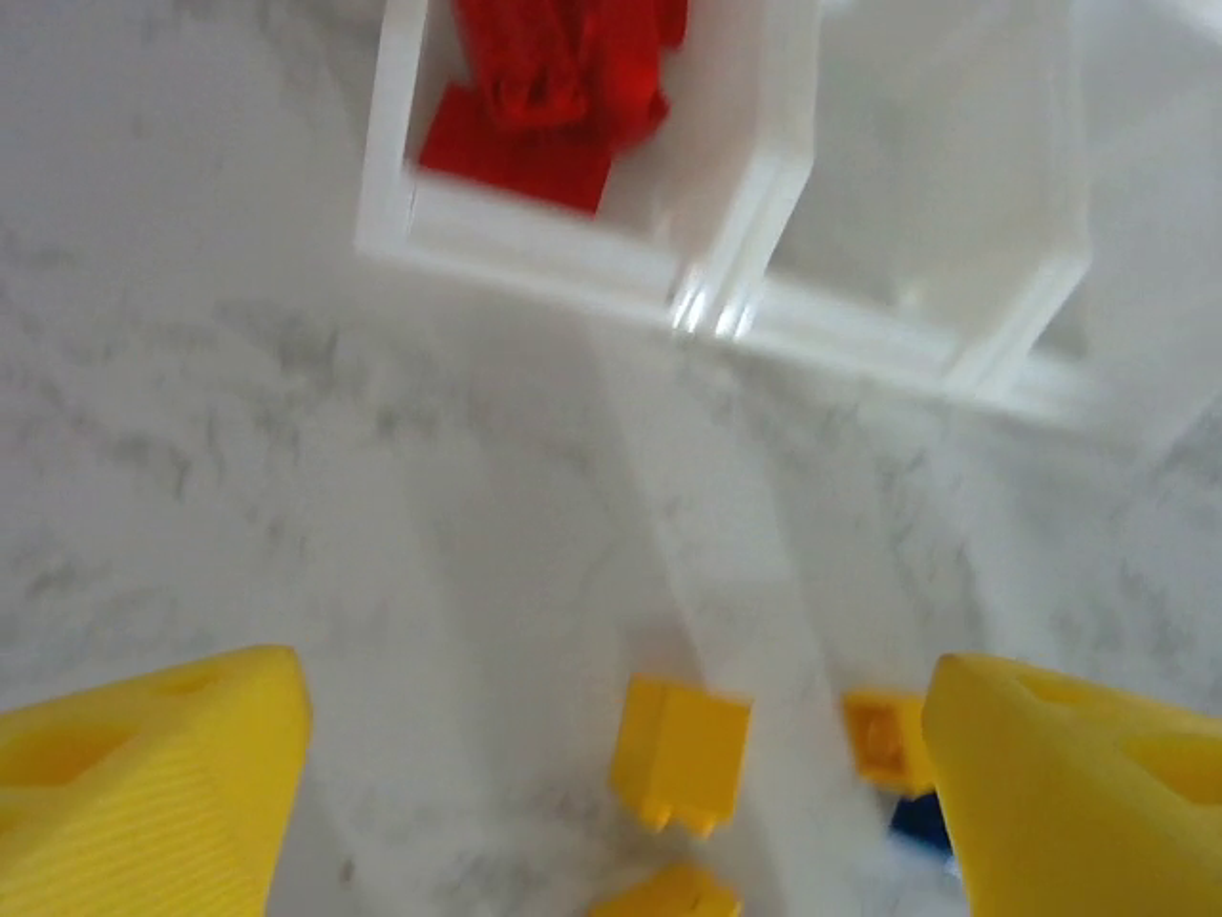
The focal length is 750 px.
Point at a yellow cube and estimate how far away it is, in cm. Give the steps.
Pixel: (676, 768)
Edge pixels: (665, 826), (694, 688)
Size in pixels = √((694 − 665)² + (826 − 688)²) = 141 px
Actual size ≈ 4.3 cm
Depth = focal length × actual size ÷ size in pixels = 750 × 4.3 ÷ 141 = 22.9 cm
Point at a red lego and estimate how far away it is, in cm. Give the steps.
Pixel: (558, 167)
Edge pixels: (432, 123), (605, 177)
Size in pixels = √((605 − 432)² + (177 − 123)²) = 181 px
Actual size ≈ 6.3 cm
Depth = focal length × actual size ÷ size in pixels = 750 × 6.3 ÷ 181 = 26.1 cm
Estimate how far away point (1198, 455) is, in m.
0.397
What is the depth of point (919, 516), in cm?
32.3
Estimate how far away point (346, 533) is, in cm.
24.1
